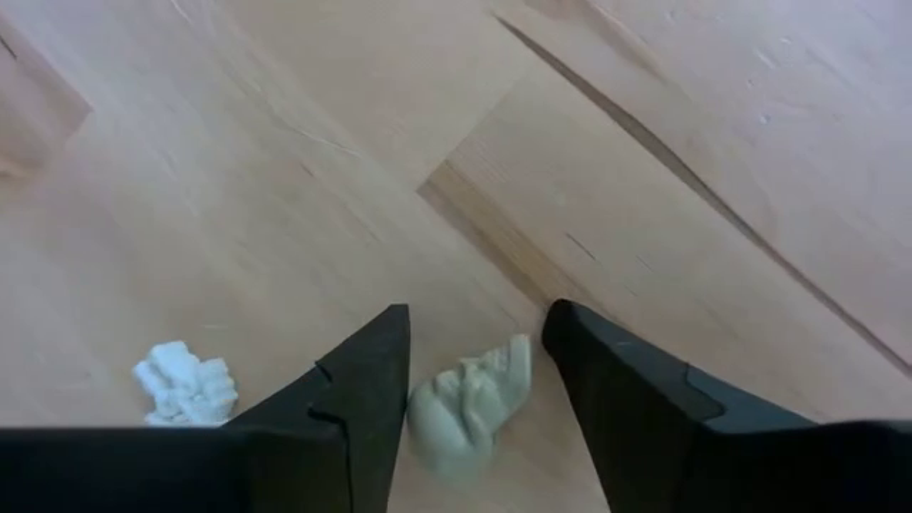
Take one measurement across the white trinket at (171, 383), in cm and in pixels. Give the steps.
True span ≈ 2.1 cm
Opposite edges: (138, 383), (234, 383)
Span in the image = 234 − 138 = 96 px
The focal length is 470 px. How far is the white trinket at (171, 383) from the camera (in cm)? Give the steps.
Depth = focal length × true span ÷ span in the image = 470 × 2.1 ÷ 96 = 10.3 cm
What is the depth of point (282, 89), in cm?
11.6
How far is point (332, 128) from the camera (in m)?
0.114
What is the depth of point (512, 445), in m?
0.107
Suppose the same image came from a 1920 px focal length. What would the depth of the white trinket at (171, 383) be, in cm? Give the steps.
Depth = focal length × true span ÷ span in the image = 1920 × 2.1 ÷ 96 = 42.0 cm
